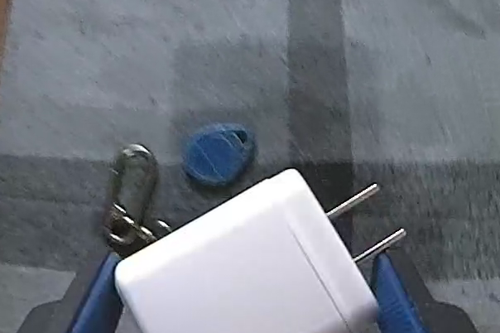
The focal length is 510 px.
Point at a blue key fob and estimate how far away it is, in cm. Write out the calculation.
Pixel: (218, 151)
Opposite edges: (183, 155), (254, 155)
Size in pixels = 254 - 183 = 71 px
True size: about 3.2 cm
Distance = focal length * true size / size in pixels = 510 * 3.2 / 71 = 23.0 cm
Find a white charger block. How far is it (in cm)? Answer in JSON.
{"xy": [256, 289], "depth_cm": 10.7}
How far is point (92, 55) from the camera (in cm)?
25.2
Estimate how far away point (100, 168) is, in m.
0.230
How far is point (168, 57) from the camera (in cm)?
24.9
